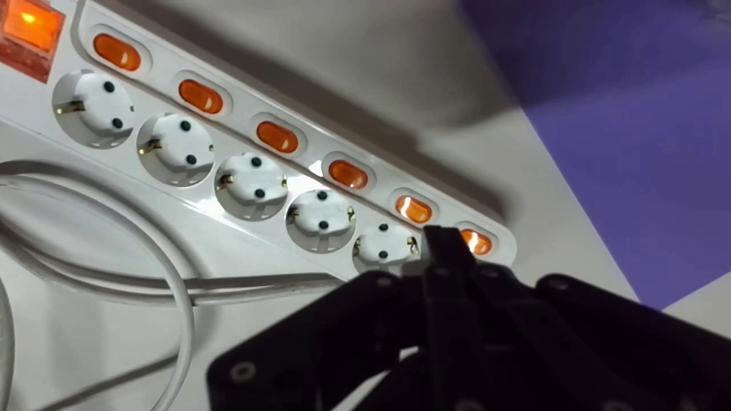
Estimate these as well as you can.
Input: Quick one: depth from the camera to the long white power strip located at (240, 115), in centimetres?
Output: Looks like 21.4 cm.
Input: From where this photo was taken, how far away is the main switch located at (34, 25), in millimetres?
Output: Approximately 194 mm.
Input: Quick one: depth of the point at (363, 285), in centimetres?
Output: It's 11.8 cm away.
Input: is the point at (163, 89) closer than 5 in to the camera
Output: no
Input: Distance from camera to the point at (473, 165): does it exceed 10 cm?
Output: yes
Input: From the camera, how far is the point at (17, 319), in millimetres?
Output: Looks like 292 mm.
